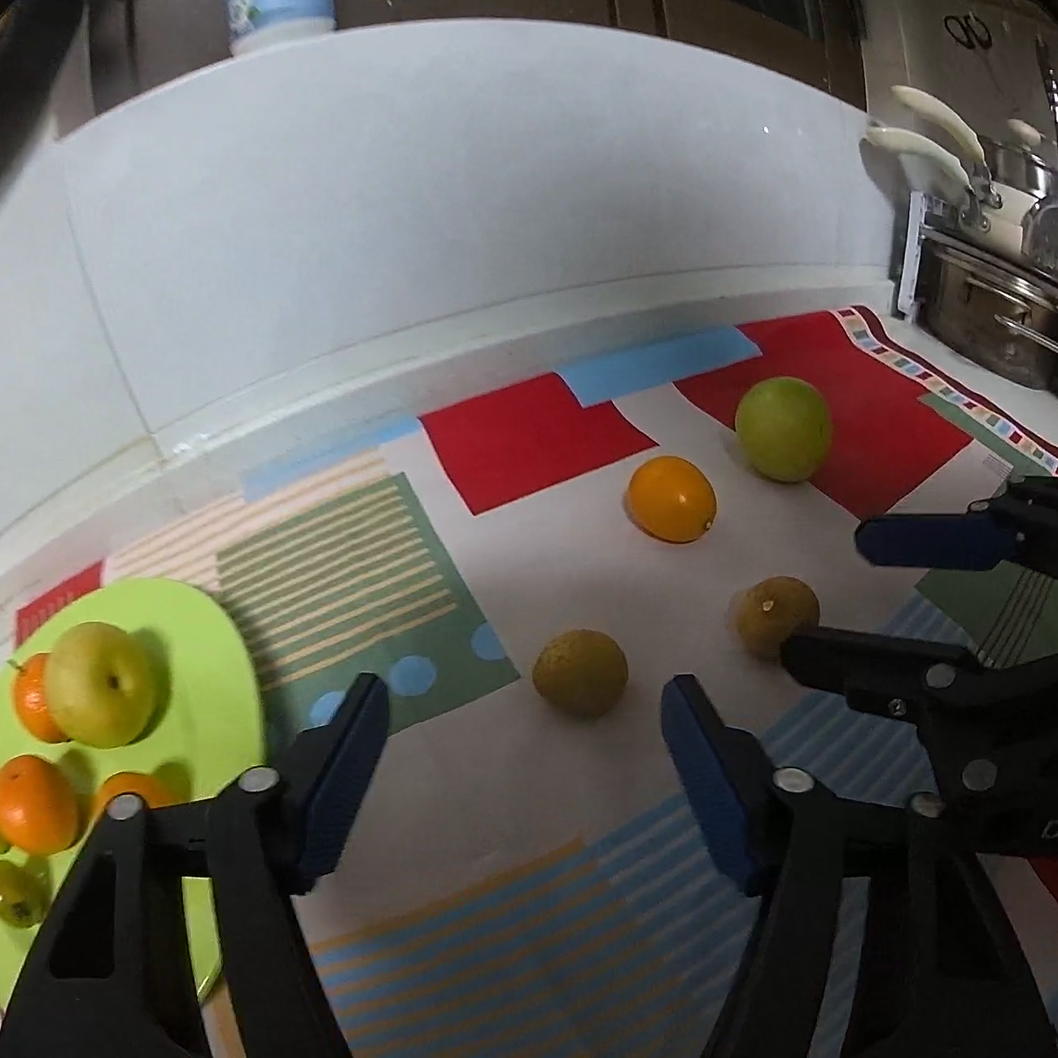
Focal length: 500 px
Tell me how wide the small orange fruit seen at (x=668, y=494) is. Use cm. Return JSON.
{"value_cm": 3.6}

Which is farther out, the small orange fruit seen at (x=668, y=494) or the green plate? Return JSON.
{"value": "small orange fruit"}

